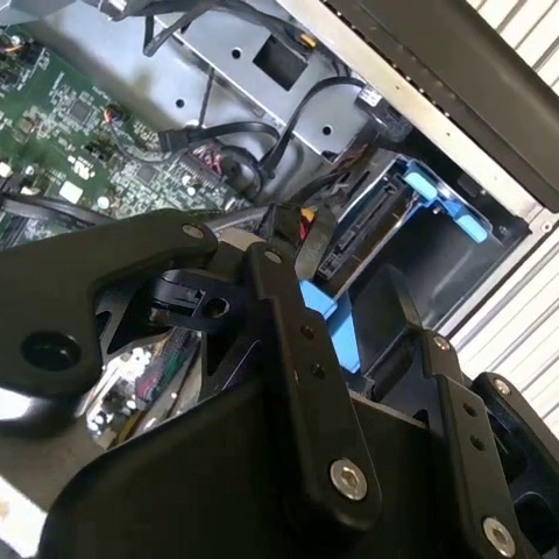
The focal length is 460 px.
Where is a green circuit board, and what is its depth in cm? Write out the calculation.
Location: (35, 119)
Edges: (35, 188), (104, 93)
Apparent size = sqrt((104 - 35)^2 + (188 - 93)^2) = 117 px
True size: about 8.6 cm
Distance = focal length * true size / apparent size = 460 * 8.6 / 117 = 33.8 cm
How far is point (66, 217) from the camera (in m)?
0.20
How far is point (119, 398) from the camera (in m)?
0.39
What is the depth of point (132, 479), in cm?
5.7
